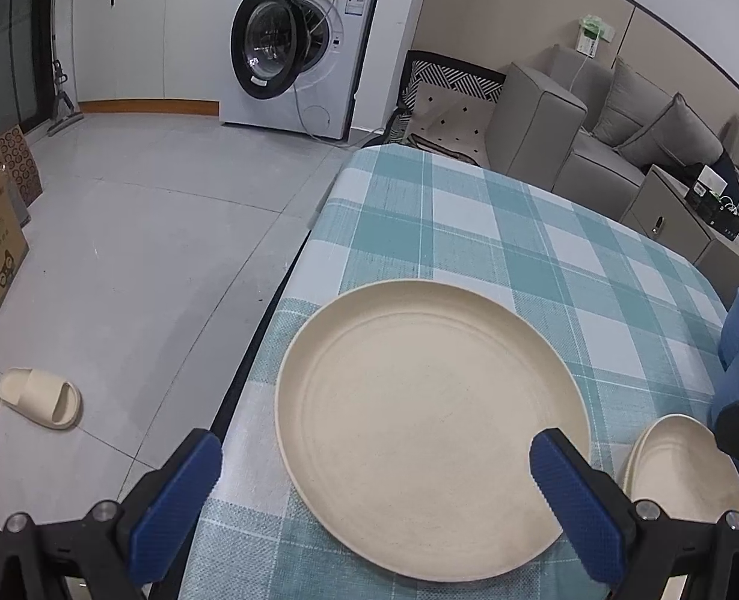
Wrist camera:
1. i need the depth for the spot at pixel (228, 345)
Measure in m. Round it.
about 0.75 m
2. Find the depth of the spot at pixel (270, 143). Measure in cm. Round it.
about 144 cm
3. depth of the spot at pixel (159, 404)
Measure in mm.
about 624 mm
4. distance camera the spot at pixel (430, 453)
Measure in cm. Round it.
about 20 cm
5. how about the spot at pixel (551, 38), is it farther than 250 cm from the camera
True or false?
false
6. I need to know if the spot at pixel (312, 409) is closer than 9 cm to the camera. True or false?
false
